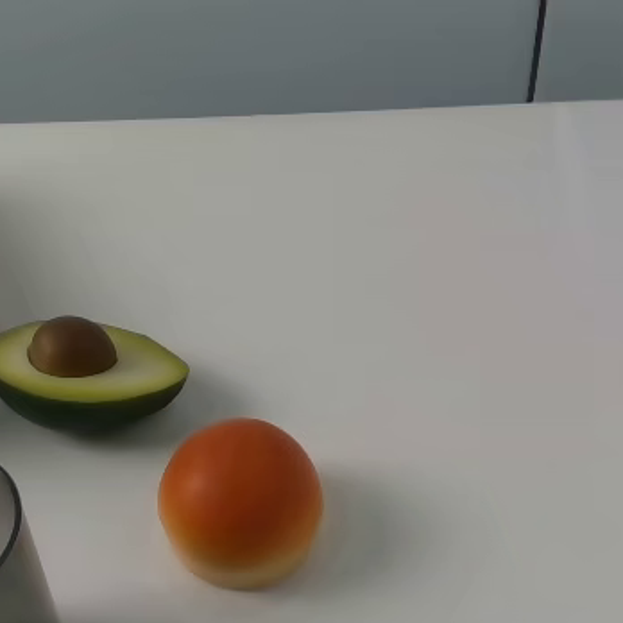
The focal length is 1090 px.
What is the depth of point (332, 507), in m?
0.469
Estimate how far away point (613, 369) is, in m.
0.514
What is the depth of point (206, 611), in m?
0.437
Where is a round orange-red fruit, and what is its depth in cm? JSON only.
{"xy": [240, 491], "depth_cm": 41.4}
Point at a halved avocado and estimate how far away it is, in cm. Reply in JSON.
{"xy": [104, 401], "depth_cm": 47.3}
